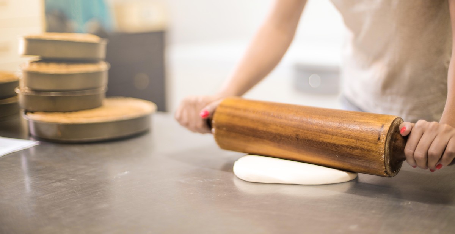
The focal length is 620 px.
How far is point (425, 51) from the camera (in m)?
1.263
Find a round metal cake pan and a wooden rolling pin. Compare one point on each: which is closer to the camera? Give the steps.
Round metal cake pan: pixel (88, 130), depth ≈ 130.3 cm
Wooden rolling pin: pixel (312, 134), depth ≈ 107.9 cm
Compare the depths: 107.9 < 130.3
Closer: wooden rolling pin
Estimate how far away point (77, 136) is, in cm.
130.7
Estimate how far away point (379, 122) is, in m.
1.037
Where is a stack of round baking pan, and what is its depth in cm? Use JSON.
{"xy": [74, 91], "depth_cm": 135.6}
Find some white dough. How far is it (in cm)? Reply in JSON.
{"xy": [287, 171], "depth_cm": 108.9}
